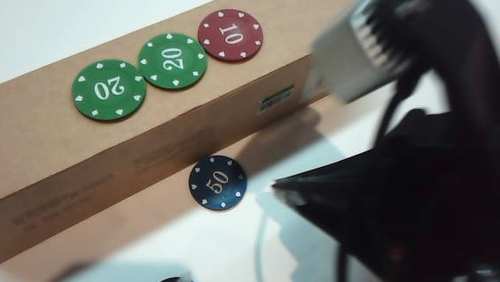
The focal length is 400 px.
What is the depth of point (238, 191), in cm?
26.4
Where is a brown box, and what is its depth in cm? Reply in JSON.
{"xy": [44, 159], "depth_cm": 19.7}
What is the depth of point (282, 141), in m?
0.284
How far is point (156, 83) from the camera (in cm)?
21.8
